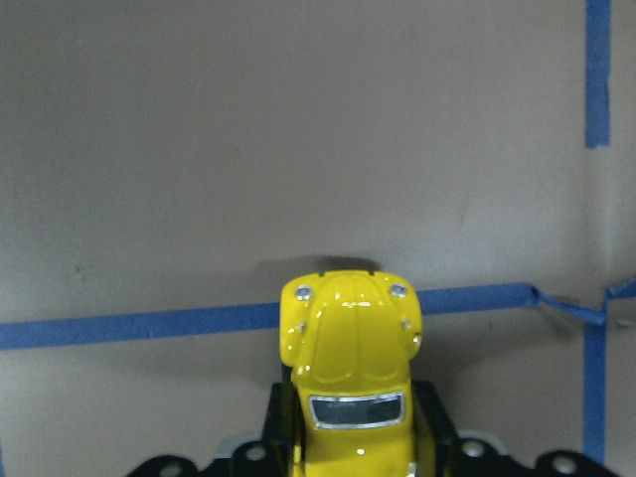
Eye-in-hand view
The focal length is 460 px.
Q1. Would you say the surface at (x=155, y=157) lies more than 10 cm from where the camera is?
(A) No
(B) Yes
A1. (B)

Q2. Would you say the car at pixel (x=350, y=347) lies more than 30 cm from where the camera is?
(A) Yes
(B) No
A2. (B)

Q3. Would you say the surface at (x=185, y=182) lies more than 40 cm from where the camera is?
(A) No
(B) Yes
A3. (A)

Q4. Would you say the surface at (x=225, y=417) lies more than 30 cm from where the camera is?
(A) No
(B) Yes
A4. (A)

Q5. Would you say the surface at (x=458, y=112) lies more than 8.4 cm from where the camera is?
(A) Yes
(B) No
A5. (A)

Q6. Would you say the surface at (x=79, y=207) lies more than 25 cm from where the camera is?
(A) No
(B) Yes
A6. (A)

